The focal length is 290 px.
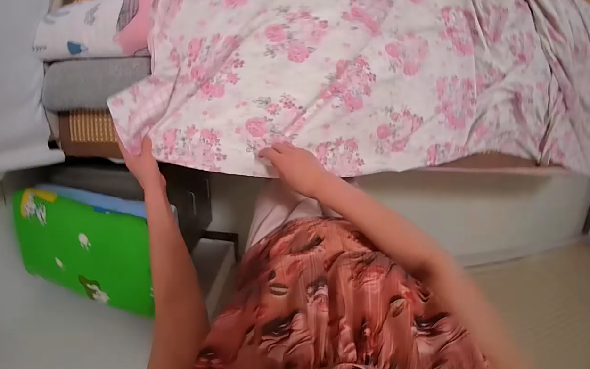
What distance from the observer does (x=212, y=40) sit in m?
0.507

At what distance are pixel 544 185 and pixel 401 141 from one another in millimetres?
1306

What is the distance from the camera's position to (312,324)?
26.5 centimetres

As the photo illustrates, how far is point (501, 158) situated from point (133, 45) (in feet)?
3.407

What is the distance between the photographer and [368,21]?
1.771ft

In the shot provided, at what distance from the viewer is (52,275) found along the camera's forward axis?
61.3 cm

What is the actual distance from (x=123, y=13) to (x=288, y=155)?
0.501 m

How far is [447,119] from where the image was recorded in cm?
68.1

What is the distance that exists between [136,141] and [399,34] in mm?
640

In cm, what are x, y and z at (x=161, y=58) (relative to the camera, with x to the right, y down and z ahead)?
(-24.2, -22.4, 44.8)

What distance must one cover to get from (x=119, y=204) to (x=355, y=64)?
2.198ft

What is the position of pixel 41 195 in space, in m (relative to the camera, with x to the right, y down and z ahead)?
(-0.730, 0.060, 0.601)

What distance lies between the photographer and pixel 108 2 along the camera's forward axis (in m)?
0.483

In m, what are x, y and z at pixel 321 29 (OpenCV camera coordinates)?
(0.058, -0.321, 0.542)

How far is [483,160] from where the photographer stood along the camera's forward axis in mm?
722

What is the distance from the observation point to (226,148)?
1.772ft

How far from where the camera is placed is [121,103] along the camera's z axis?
0.460 meters
